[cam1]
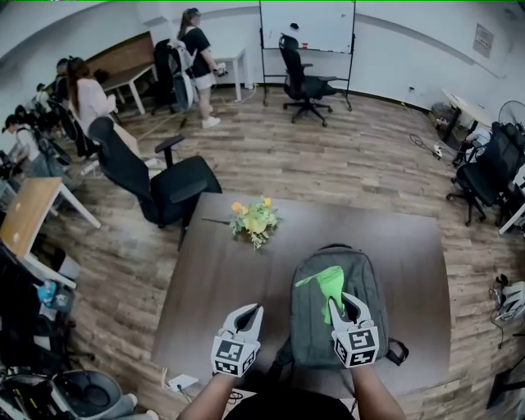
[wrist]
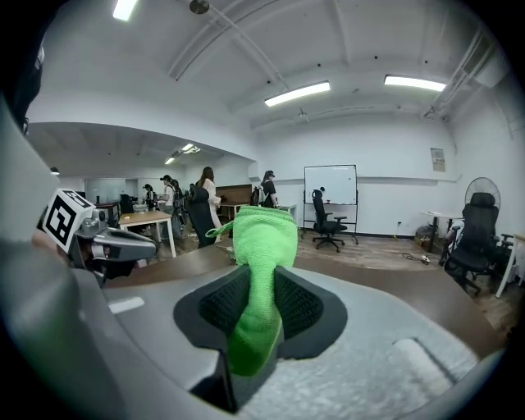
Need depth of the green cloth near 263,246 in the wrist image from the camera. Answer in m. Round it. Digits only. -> 0.1
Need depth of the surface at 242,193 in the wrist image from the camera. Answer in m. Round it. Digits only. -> 4.4
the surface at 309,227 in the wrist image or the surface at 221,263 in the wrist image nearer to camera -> surface at 221,263 in the wrist image
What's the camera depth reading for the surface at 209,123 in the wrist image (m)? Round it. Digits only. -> 2.2
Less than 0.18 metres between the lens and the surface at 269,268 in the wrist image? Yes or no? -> Yes.
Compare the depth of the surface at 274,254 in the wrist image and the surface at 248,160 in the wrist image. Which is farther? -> surface at 248,160 in the wrist image
